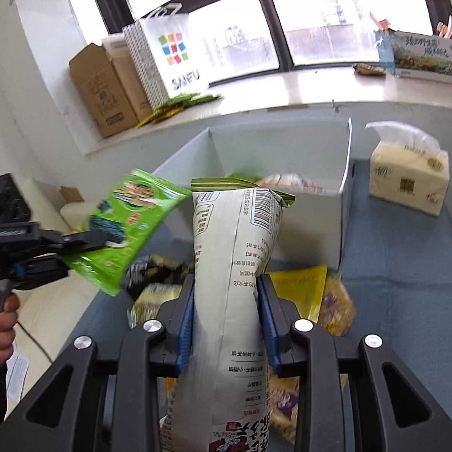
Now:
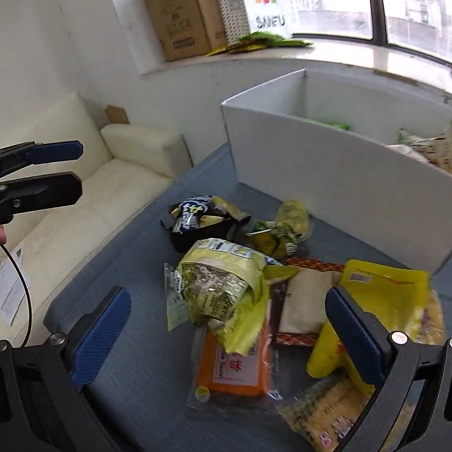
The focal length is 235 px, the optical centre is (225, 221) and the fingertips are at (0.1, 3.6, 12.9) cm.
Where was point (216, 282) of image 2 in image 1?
[154, 310]
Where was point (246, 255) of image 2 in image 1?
[172, 289]
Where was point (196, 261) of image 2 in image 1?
[141, 302]
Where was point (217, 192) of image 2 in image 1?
[157, 251]
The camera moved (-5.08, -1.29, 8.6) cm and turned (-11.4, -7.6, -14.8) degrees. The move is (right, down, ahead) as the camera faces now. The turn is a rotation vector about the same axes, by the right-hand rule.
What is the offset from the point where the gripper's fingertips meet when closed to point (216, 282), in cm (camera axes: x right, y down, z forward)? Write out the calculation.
Same point in image 1: (154, 310)
Lens distortion: too large to triangulate
Estimated depth ~ 15.5 cm
Right of the camera = (x - centre x) * depth / focal length = (216 - 225) * 15.5 / 235 = -0.6 cm
Down from the camera = (y - centre y) * depth / focal length = (282 - 221) * 15.5 / 235 = 4.0 cm
From the fingertips = (right, down, depth) - fingertips = (-0.6, 4.0, 15.5) - (0.1, 3.6, 12.9) = (-0.7, 0.4, 2.6) cm
Between the fingers? no
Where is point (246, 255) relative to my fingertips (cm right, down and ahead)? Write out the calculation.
Same point in image 1: (172, 289)
Lens distortion: too large to triangulate
Estimated depth ~ 17.2 cm
Right of the camera = (x - centre x) * depth / focal length = (246 - 225) * 17.2 / 235 = 1.5 cm
Down from the camera = (y - centre y) * depth / focal length = (255 - 221) * 17.2 / 235 = 2.5 cm
From the fingertips = (right, down, depth) - fingertips = (1.5, 2.5, 17.2) - (0.1, 3.6, 12.9) = (1.4, -1.1, 4.3) cm
Between the fingers? no
